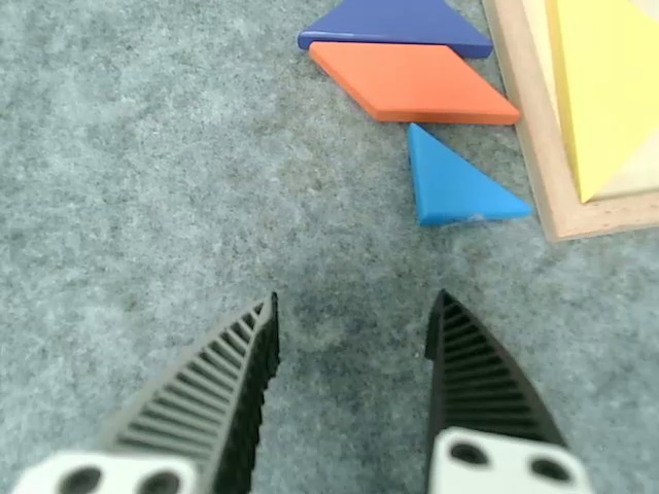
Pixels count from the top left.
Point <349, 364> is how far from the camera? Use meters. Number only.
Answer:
0.144
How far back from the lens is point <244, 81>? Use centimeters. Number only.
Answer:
16.7
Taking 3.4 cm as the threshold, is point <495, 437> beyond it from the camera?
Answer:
yes
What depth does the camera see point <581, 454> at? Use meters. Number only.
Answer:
0.137
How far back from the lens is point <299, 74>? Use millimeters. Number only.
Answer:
167
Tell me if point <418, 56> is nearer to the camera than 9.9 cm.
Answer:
no
